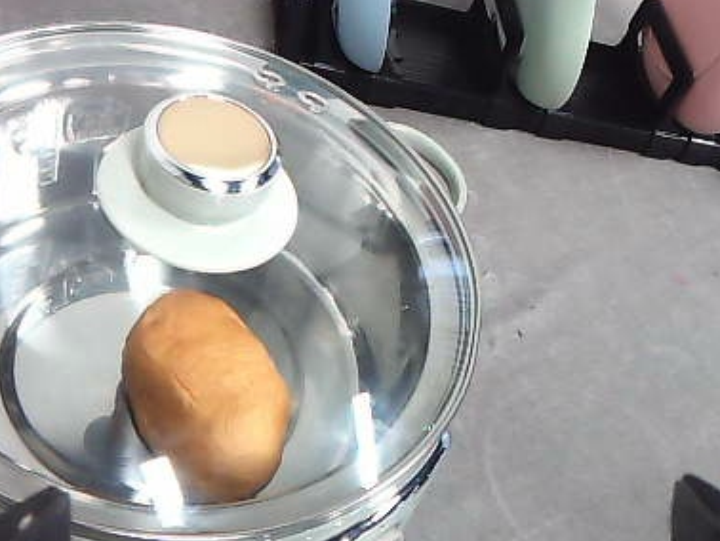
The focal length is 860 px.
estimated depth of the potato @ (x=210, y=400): 33.9cm
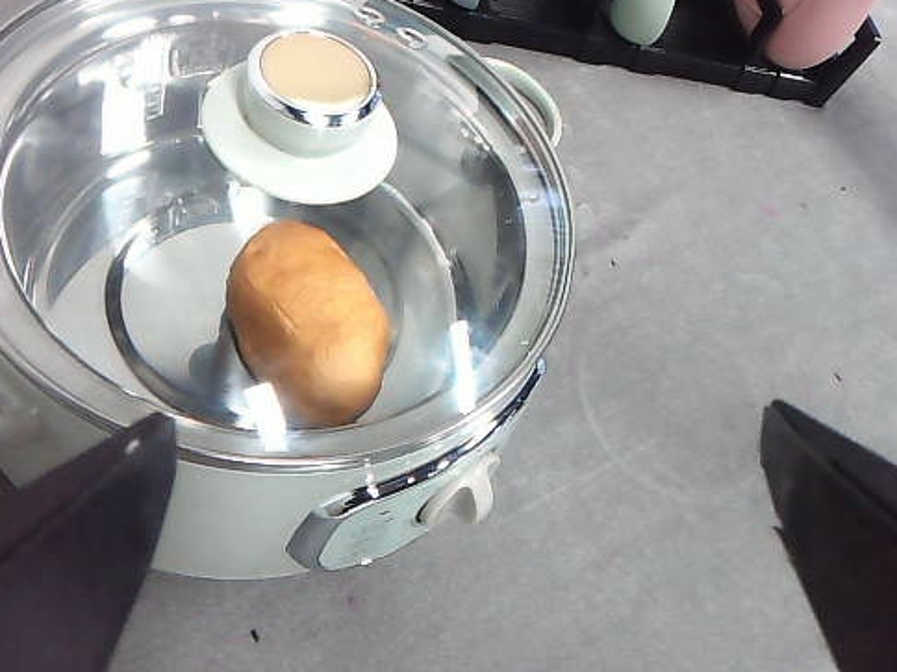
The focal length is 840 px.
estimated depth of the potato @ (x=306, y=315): 33.9cm
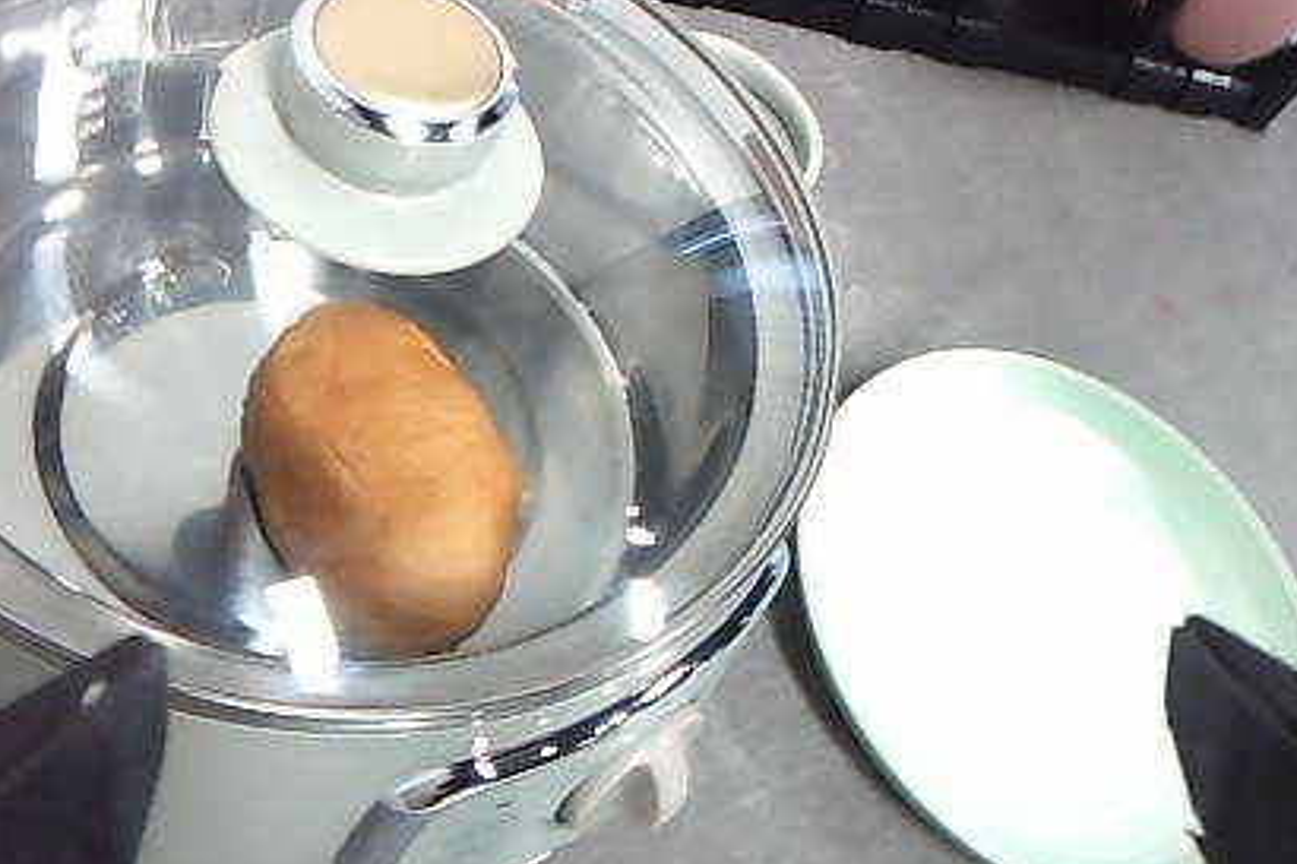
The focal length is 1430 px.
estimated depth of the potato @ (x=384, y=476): 33.8cm
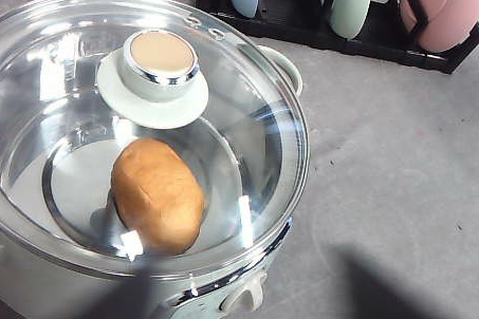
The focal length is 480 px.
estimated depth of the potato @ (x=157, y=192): 33.9cm
